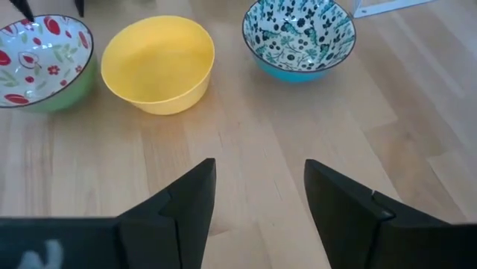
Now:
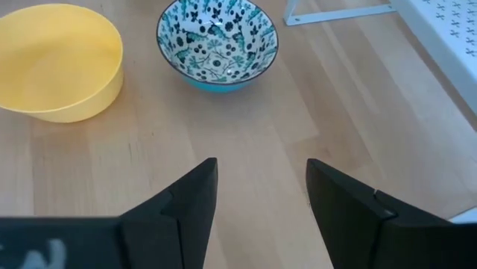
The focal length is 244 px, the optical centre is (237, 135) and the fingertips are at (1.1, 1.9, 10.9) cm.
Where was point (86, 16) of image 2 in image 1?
[183, 24]
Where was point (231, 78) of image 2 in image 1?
[307, 70]
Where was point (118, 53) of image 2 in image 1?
[209, 53]
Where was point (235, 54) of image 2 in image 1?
[308, 48]
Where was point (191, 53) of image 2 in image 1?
[267, 49]
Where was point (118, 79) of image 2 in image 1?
[208, 76]
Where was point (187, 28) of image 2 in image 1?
[263, 27]
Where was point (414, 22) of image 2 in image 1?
out of view
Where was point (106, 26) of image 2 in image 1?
[199, 31]
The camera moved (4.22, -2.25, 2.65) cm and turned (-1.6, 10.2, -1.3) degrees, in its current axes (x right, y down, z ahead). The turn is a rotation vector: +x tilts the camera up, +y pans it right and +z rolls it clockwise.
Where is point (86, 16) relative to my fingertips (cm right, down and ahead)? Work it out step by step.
Same point in image 1: (183, 24)
Lens distortion: small
Corrected for the turn = (183, 24) rotated by (1.6, -10.2, 1.3) degrees = (137, 7)
Shift in x = 137 − 86 = 51 px
Pixels from centre = 137 − 237 = -100 px
Depth = (focal length × move right − pixels from centre × move ahead) ÷ shift = (244 × 4.22 − (-100) × 2.65) ÷ 51 = (1029.68 − (-265)) ÷ 51 = 1294.68 ÷ 51 = 25.4 cm
Right of the camera ≈ -16.0 cm
Down from the camera ≈ -12.6 cm
From the fingertips = (right, down, depth) − fingertips = (-16.0, -12.6, 25.4) − (1.1, 1.9, 10.9) = (-17.1, -14.5, 14.5) cm
Would closing now pinch that exact spot? no
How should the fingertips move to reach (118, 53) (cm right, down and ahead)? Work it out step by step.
Same point in image 1: (209, 53)
Lens distortion: small
Corrected for the turn = (209, 53) rotated by (1.6, -10.2, 1.3) degrees = (165, 41)
Shift in x = 165 − 118 = 47 px
Pixels from centre = 165 − 237 = -72 px
Depth = (focal length × move right − pixels from centre × move ahead) ÷ shift = (244 × 4.22 − (-72) × 2.65) ÷ 47 = (1029.68 − (-190.8)) ÷ 47 = 1220.48 ÷ 47 = 26.0 cm
Right of the camera ≈ -12.9 cm
Down from the camera ≈ -8.8 cm
From the fingertips = (right, down, depth) − fingertips = (-12.9, -8.8, 26.0) − (1.1, 1.9, 10.9) = (-14.0, -10.7, 15.1) cm
Would closing now pinch that exact spot? no
